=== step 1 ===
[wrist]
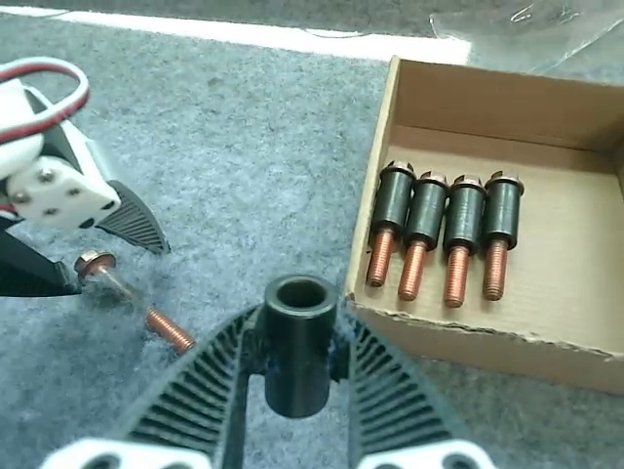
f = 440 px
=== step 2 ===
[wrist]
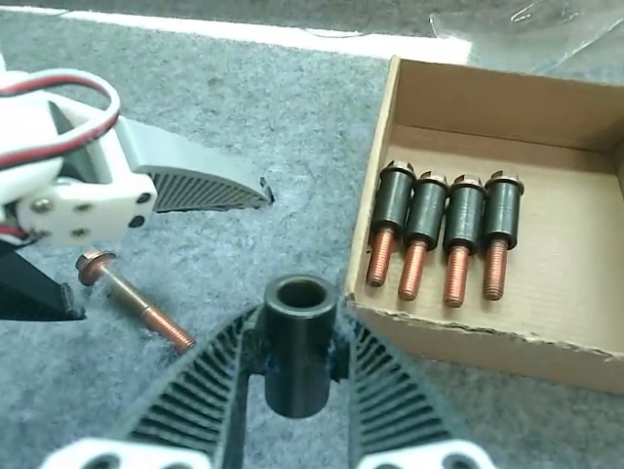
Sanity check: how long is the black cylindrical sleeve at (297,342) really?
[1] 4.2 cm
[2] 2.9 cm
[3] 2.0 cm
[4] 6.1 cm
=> [1]
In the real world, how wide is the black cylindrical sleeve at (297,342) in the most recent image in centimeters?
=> 1.7 cm
